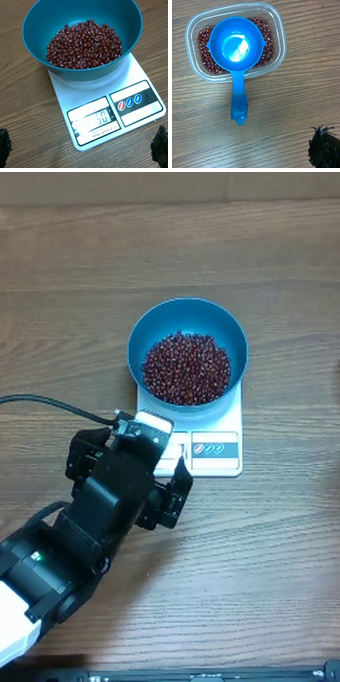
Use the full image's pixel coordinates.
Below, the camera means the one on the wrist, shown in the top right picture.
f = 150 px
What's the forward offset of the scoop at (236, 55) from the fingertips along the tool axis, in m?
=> 0.201 metres
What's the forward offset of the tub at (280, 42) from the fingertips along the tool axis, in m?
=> 0.182 metres
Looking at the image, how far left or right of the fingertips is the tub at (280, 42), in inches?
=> 2.6 inches right
